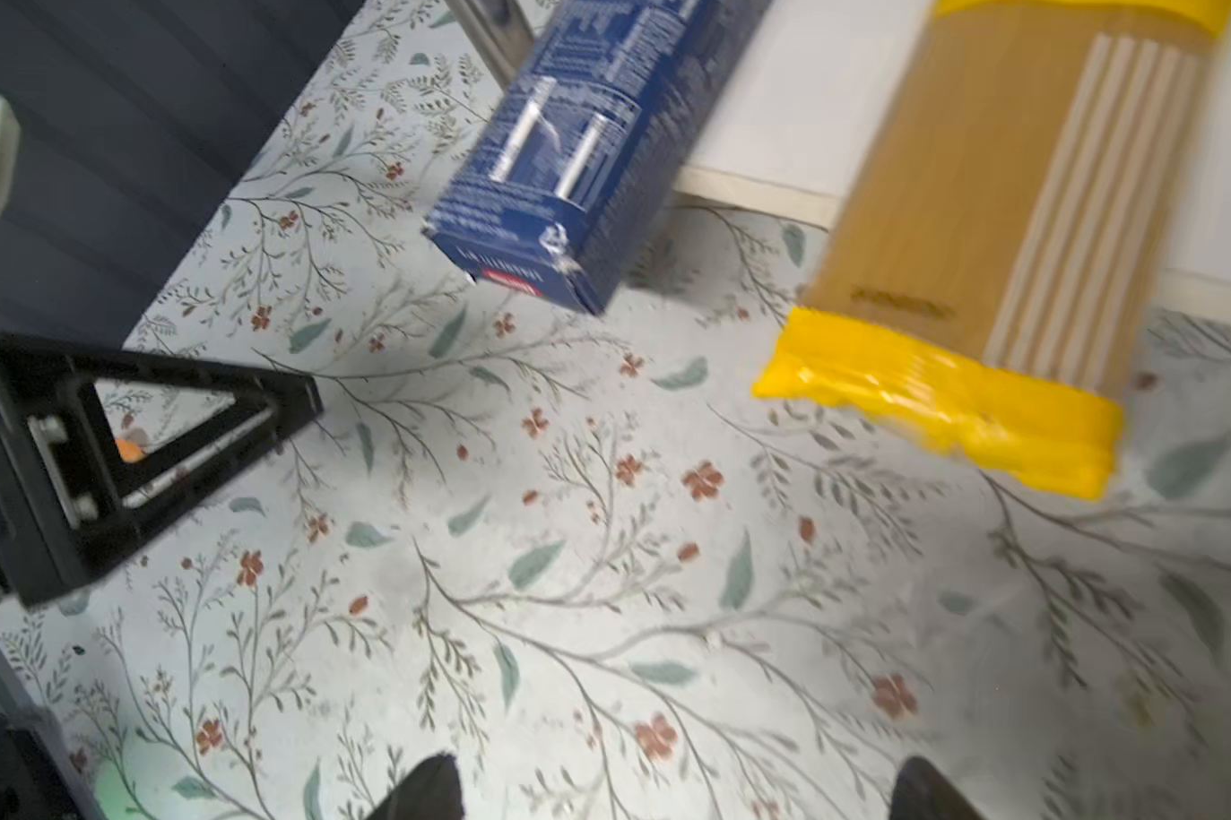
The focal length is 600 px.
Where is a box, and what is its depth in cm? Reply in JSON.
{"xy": [554, 198], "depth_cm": 20.0}
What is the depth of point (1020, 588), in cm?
20.7
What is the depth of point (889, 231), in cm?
16.8
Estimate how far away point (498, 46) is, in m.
0.25
